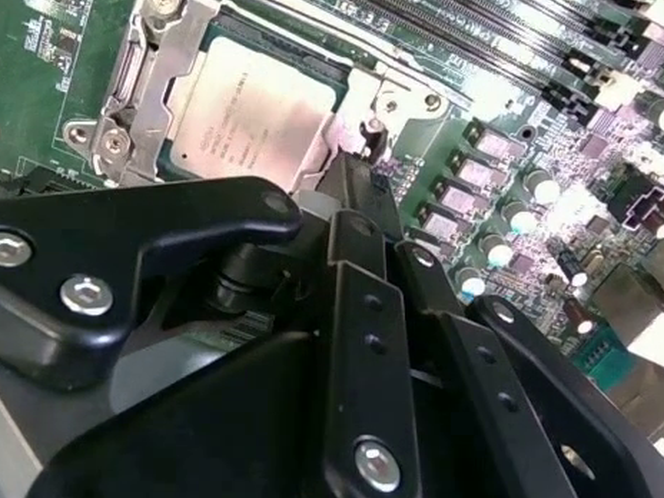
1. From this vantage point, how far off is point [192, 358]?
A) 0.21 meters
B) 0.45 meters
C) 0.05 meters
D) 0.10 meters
A
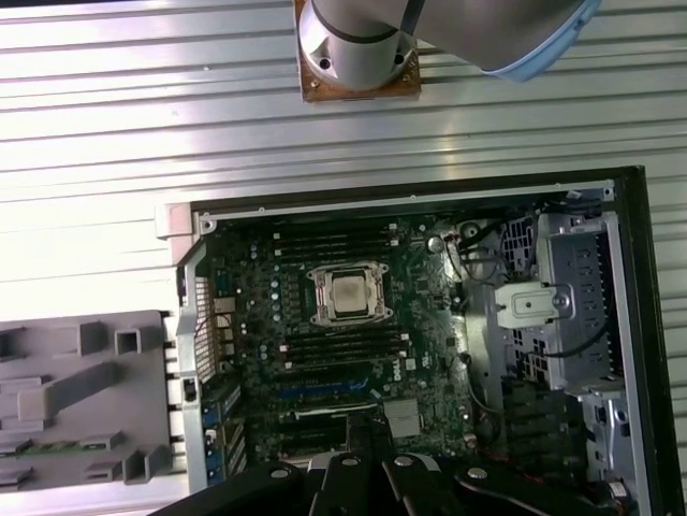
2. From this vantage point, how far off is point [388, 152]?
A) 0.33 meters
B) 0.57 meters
B
